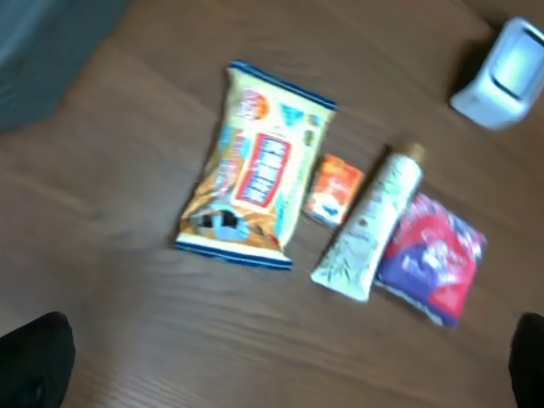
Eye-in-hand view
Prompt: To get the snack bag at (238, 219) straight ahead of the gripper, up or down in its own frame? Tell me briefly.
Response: Shift down.

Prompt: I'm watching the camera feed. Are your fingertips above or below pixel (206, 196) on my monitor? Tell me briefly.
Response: In the photo, the fingertips are below pixel (206, 196).

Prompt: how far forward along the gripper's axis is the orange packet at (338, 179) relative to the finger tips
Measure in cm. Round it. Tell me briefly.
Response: Estimated 39 centimetres.

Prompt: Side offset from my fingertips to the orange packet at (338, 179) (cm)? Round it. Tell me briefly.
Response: For the orange packet at (338, 179): 7 centimetres to the right.

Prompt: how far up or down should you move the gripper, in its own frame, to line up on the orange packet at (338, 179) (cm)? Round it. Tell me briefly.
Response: It's 14 centimetres down.

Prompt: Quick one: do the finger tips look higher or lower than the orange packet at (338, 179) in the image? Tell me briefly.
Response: The finger tips are lower in the image.

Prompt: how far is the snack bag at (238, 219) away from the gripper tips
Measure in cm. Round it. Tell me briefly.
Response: Around 38 centimetres, I'd say.

